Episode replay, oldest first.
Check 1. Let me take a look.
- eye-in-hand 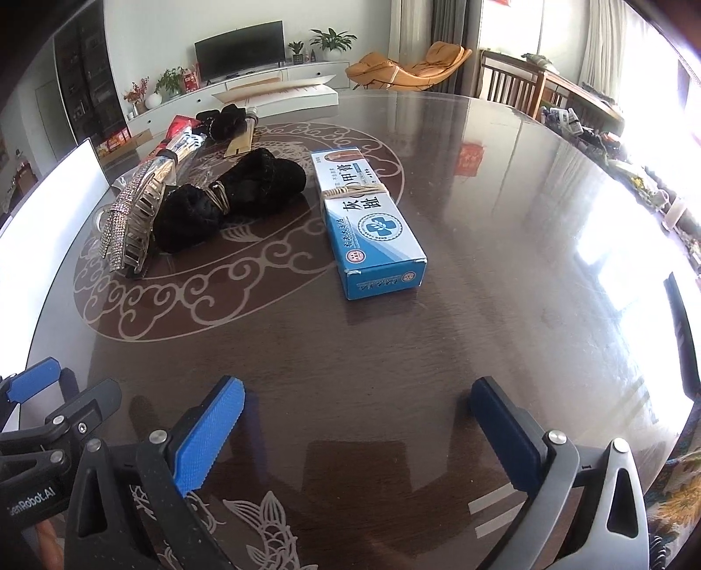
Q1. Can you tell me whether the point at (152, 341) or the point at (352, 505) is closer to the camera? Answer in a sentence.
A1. Pretty sure it's the point at (352, 505).

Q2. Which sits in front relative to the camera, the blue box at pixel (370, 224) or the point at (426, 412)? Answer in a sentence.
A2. It looks like the point at (426, 412) is nearer.

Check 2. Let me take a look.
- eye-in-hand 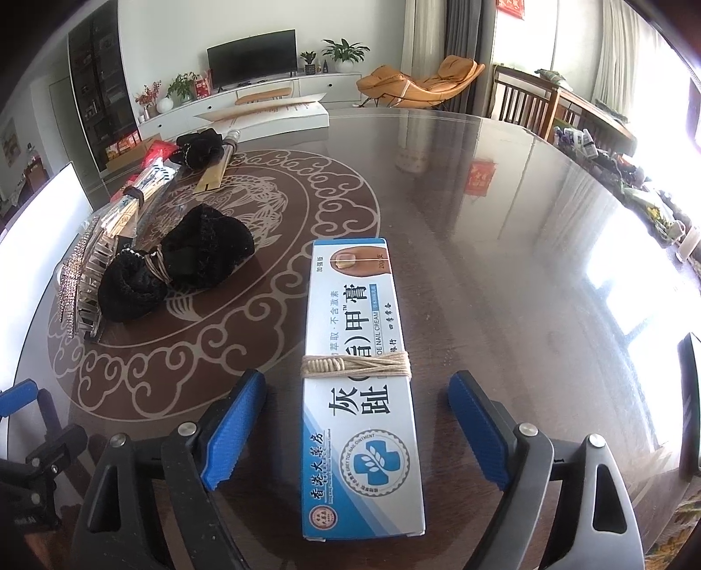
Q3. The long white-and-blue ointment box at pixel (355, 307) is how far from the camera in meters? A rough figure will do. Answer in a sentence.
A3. Its depth is about 0.12 m.

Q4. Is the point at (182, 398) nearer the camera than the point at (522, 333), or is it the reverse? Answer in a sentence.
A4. The nearer one is the point at (182, 398).

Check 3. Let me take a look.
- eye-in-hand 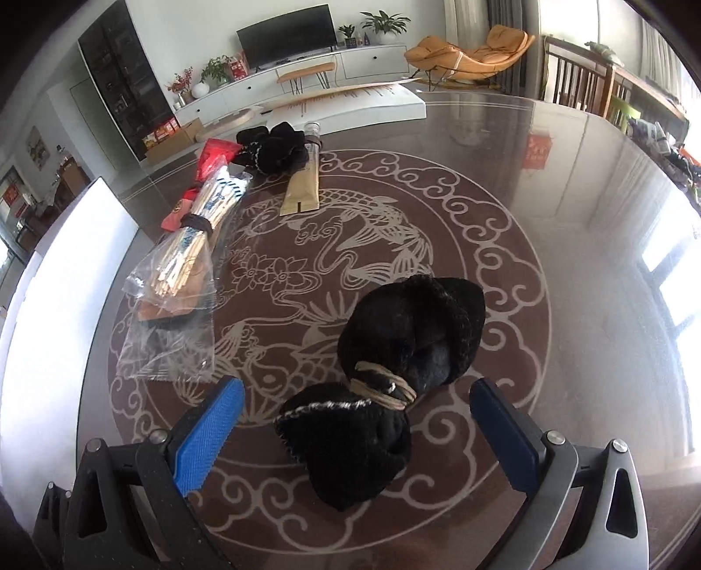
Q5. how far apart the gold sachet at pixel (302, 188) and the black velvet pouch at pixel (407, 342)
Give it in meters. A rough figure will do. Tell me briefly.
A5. 0.17 m

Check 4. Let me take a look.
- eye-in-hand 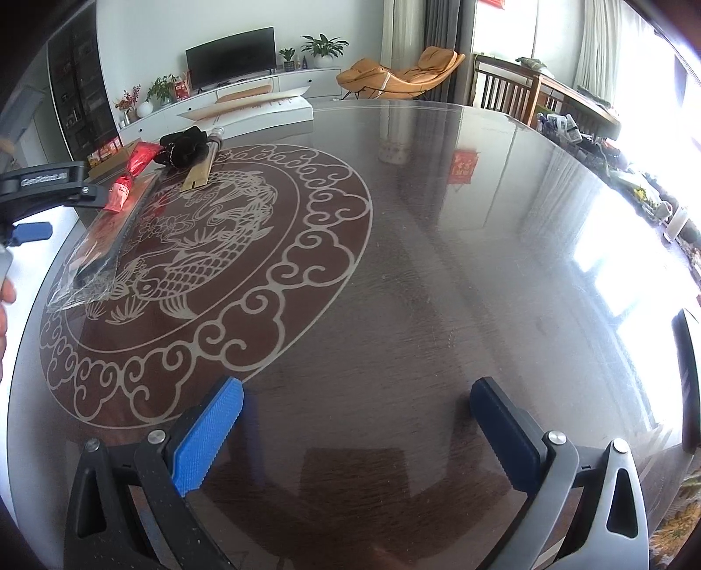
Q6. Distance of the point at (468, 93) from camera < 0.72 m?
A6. no

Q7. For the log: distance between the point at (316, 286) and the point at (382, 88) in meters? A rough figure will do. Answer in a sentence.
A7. It comes to 1.93 m.

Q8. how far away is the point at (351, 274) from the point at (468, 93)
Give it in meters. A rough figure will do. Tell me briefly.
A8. Close to 2.52 m.

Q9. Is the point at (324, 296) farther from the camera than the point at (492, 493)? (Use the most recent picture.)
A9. yes

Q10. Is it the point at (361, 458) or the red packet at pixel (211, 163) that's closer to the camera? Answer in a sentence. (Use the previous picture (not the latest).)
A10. That would be the point at (361, 458).

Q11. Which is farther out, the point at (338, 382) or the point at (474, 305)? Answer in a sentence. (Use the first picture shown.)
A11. That would be the point at (474, 305).

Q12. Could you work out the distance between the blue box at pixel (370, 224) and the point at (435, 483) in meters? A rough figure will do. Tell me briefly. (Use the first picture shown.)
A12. Straight line: 0.13 m.

